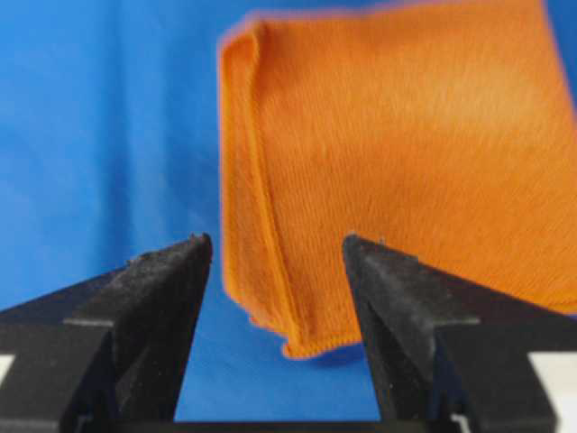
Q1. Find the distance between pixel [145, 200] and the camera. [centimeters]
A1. 29.7 cm.

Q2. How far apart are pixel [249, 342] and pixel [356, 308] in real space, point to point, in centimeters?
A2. 13.9 cm.

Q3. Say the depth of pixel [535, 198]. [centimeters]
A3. 26.0 cm.

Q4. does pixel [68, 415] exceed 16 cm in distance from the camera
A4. No.

